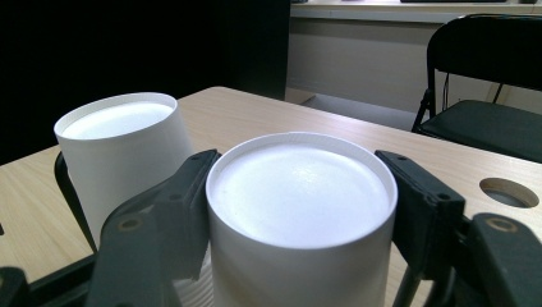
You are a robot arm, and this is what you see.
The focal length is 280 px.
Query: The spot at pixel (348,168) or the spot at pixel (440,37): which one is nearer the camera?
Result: The spot at pixel (348,168)
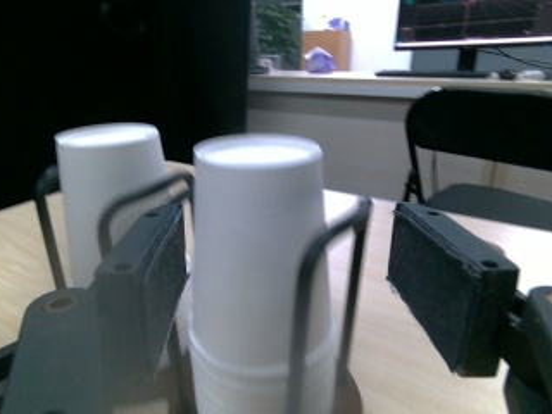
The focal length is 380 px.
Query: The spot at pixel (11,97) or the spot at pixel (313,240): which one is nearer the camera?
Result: The spot at pixel (313,240)
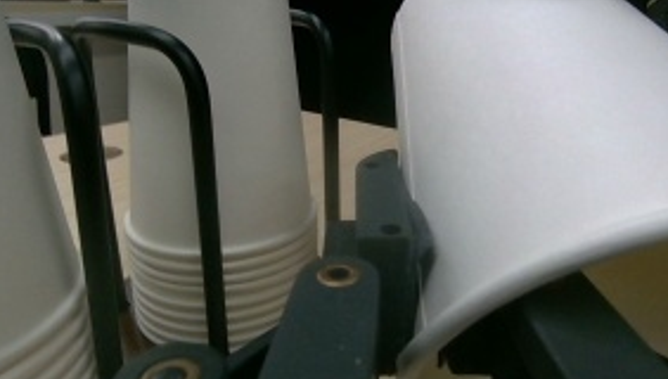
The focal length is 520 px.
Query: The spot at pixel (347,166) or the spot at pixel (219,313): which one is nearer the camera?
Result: The spot at pixel (219,313)
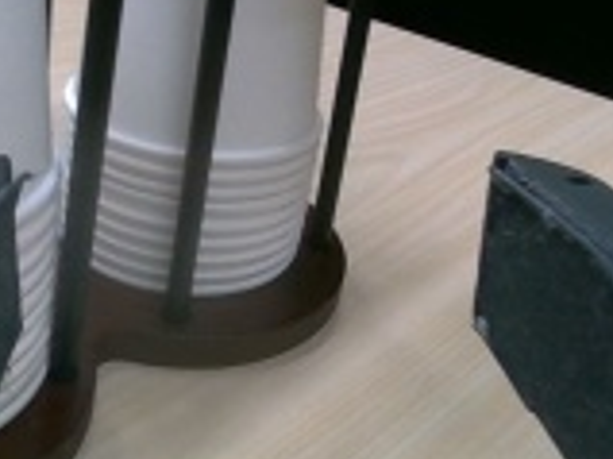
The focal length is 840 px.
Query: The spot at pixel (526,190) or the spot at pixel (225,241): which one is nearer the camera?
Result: The spot at pixel (526,190)
